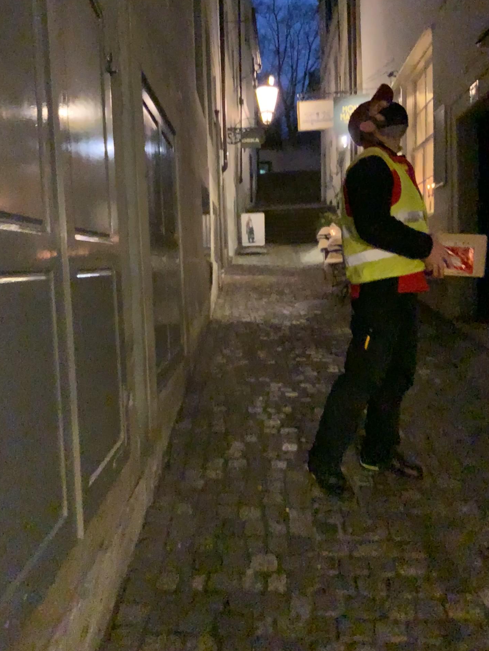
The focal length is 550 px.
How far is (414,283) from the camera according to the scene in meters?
2.38

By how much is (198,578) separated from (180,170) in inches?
112

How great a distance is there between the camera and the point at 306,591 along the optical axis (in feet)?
5.90

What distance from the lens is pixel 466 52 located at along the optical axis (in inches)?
153

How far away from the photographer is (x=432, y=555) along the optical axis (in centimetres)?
199

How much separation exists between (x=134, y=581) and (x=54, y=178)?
1.32 meters

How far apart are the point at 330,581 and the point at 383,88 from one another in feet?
6.77

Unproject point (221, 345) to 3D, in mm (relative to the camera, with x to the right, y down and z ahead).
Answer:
(-196, 172, 4761)

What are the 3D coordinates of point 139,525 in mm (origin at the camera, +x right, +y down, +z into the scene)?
(-395, 752, 2077)

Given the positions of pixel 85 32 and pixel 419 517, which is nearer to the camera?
pixel 85 32

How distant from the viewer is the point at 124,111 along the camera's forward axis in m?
2.20

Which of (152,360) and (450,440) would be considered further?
(450,440)

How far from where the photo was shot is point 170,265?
148 inches

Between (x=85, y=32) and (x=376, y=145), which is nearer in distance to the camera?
(x=85, y=32)

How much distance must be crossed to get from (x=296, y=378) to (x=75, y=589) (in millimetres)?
2739

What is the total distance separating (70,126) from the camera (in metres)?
1.46

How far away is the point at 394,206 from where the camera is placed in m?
2.29

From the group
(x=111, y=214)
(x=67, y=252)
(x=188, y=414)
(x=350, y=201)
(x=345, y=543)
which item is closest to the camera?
(x=67, y=252)

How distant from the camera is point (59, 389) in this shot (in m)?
1.34

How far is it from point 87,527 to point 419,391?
8.89 ft

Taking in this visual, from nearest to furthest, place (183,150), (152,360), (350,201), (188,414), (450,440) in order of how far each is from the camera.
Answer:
(350,201)
(152,360)
(450,440)
(188,414)
(183,150)

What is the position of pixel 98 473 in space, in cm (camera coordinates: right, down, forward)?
(-43, 43, 161)

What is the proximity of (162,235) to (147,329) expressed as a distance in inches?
55.3
